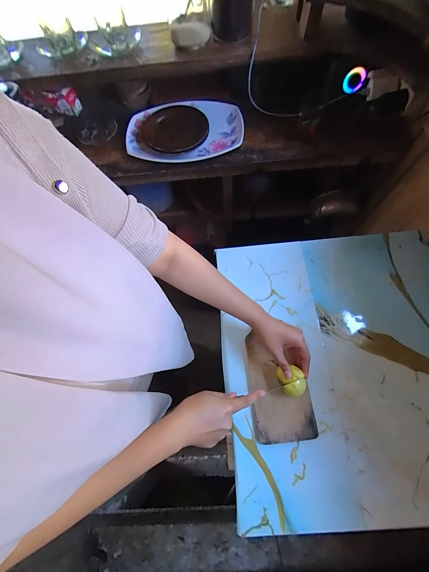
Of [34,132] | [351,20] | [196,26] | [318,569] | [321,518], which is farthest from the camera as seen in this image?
[196,26]

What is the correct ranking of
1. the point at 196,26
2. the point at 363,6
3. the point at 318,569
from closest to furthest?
the point at 318,569 < the point at 363,6 < the point at 196,26

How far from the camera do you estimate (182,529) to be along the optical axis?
50.4 cm

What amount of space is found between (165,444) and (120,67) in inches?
35.68

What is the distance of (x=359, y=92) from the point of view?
64.0cm

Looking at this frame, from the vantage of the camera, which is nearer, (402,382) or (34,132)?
(34,132)

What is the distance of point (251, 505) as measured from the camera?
436 millimetres

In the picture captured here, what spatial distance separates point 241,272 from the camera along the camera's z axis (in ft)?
2.013

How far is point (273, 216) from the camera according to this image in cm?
107.6

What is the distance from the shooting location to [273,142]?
0.714m

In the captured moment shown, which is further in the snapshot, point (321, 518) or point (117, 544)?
point (117, 544)

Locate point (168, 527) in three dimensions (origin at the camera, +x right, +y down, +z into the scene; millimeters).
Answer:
(-95, 503, 506)

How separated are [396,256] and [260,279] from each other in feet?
1.107

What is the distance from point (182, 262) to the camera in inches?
15.66

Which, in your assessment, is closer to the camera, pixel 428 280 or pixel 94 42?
pixel 428 280

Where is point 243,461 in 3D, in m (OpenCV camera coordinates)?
(0.055, 0.335, 0.464)

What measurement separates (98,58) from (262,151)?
1.686 feet

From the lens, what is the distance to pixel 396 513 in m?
0.421

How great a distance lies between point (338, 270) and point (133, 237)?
0.483 meters

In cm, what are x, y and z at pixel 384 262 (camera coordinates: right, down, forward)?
(40.6, -5.6, 58.1)

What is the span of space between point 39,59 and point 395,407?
3.918 ft

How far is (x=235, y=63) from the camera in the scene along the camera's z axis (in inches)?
26.27

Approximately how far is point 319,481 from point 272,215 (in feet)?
3.008
